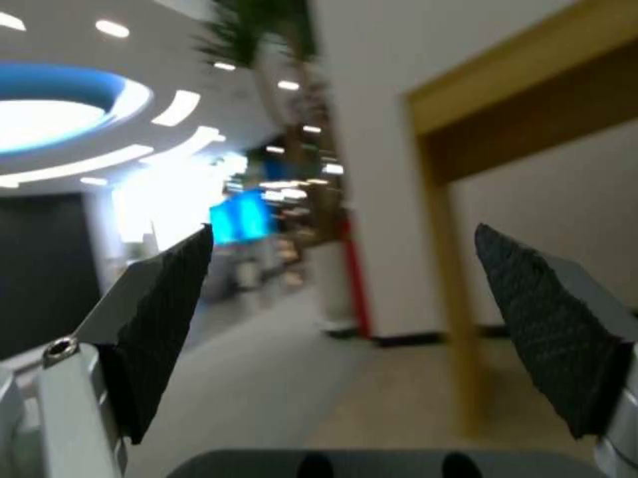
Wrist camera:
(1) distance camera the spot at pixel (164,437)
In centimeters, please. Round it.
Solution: The camera is 155 cm from the spot at pixel (164,437).
